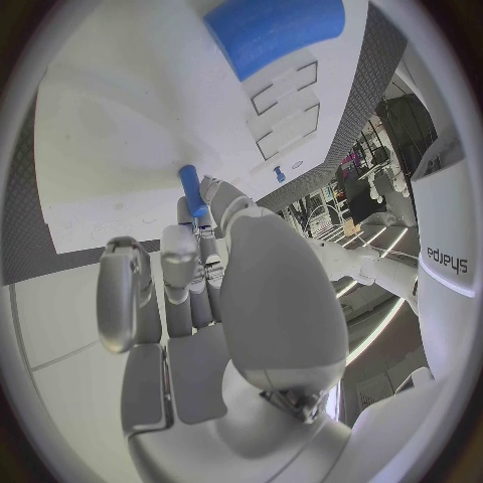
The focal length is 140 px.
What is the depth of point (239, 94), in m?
0.079
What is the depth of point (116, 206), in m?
0.115
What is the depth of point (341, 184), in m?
1.616
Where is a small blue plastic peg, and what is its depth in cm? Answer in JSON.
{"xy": [189, 188], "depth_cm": 11.4}
